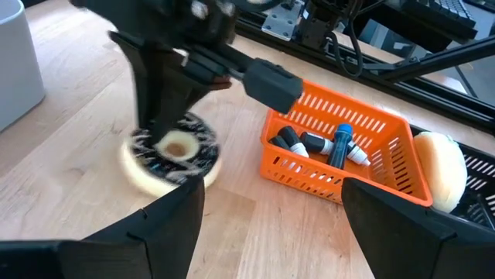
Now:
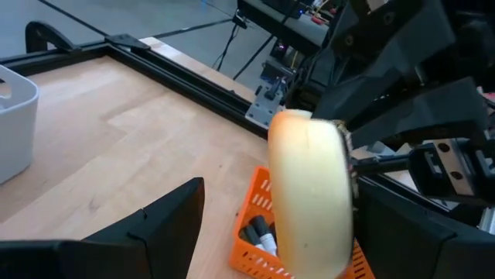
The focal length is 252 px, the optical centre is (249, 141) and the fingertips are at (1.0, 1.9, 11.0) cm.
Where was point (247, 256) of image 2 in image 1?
[279, 162]
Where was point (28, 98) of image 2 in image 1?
[14, 13]
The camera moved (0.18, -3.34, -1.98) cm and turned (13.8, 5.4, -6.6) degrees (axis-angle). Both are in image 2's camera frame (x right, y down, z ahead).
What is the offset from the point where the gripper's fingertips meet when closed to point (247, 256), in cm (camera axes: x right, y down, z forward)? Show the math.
Match in image 1: (279, 162)
Lens distortion: small
Corrected for the turn = (279, 162) rotated by (-13.8, -5.4, 6.6) degrees = (250, 227)
Parallax in y = 227 − 256 = -29 px
Pixels from centre = 227 − 141 = 86 px
Depth = (focal length × move down − pixels from centre × move ahead) ÷ parallax = (252 × (-3.34) − 86 × (-1.98)) ÷ (-29) = (-841.68 − (-170.28)) ÷ (-29) = -671.4 ÷ (-29) = 23.2 cm
Right of the camera = (x − centre x) × depth ÷ focal length = (247 − 249) × 23.2 ÷ 252 = -0.2 cm
Down from the camera = (y − centre y) × depth ÷ focal length = (256 − 141) × 23.2 ÷ 252 = 10.6 cm
From the fingertips = (right, down, depth) − fingertips = (-0.2, 10.6, 23.2) − (1.0, 1.9, 11.0) = (-1.2, 8.7, 12.2) cm
Between the fingers? no
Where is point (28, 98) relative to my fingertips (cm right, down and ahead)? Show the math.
Match in image 1: (14, 13)
Lens distortion: small
Corrected for the turn = (14, 13) rotated by (-13.8, -5.4, 6.6) degrees = (7, 48)
Parallax in y = 48 − 98 = -50 px
Pixels from centre = 48 − 141 = -93 px
Depth = (focal length × move down − pixels from centre × move ahead) ÷ parallax = (252 × (-3.34) − (-93) × (-1.98)) ÷ (-50) = (-841.68 − 184.14) ÷ (-50) = -1025.82 ÷ (-50) = 20.5 cm
Right of the camera ≈ -18.3 cm
Down from the camera ≈ -3.6 cm
From the fingertips = (right, down, depth) − fingertips = (-18.3, -3.6, 20.5) − (1.0, 1.9, 11.0) = (-19.3, -5.5, 9.5) cm
Between the fingers? no
